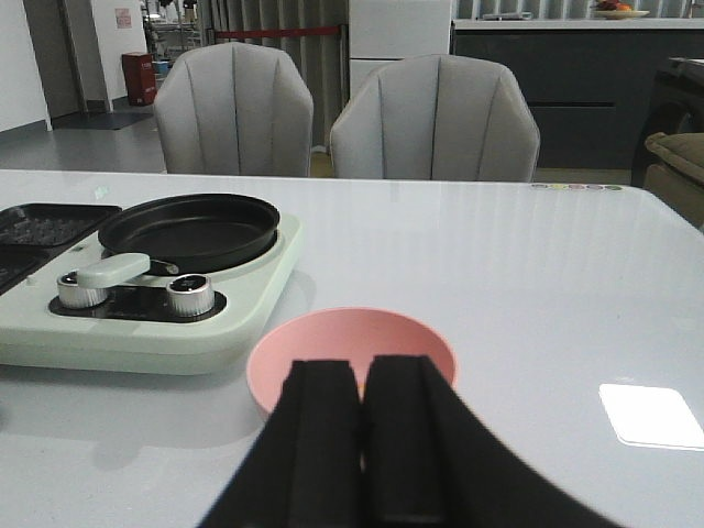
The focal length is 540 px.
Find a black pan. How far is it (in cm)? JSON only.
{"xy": [191, 233], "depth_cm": 54.5}
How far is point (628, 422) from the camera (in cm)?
37.0
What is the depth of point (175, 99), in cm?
168.5
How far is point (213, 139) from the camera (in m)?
1.78
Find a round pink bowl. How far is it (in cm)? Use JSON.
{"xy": [353, 334], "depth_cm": 39.1}
